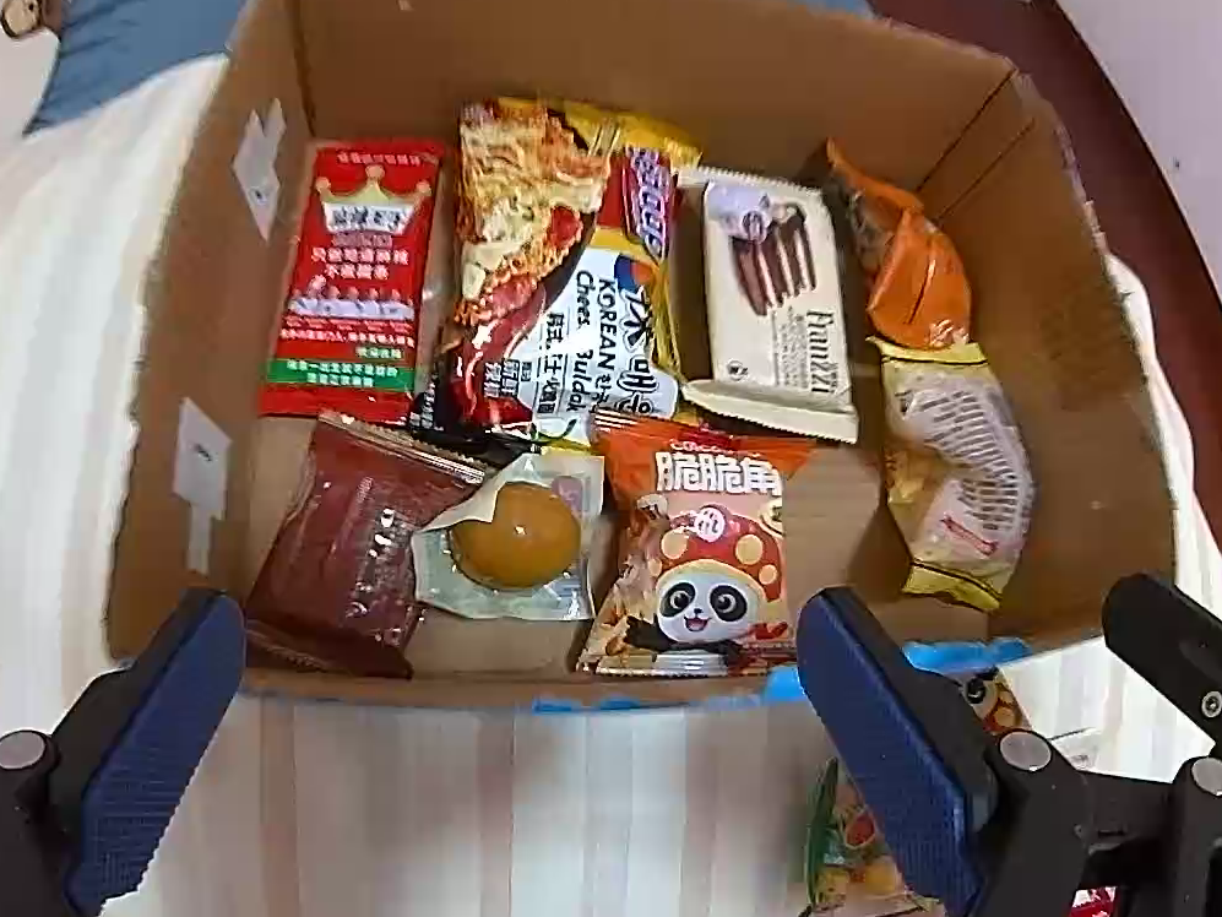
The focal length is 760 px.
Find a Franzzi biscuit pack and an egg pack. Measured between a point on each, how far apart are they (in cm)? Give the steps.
Franzzi biscuit pack: pixel (777, 297), depth ≈ 27.5 cm
Egg pack: pixel (512, 536), depth ≈ 23.1 cm
Difference across the image ≈ 12.9 cm
Depth difference = 27.5 - 23.1 = 4.4 cm
Distance = sqrt(difference across the image^2 + depth difference^2) = sqrt(12.9^2 + 4.4^2) = 13.6 cm
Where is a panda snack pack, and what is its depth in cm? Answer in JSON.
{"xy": [698, 549], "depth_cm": 22.5}
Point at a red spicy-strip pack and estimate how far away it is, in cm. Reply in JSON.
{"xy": [356, 277], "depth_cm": 28.0}
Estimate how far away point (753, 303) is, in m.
0.272
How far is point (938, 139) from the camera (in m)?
0.298
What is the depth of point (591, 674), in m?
0.236
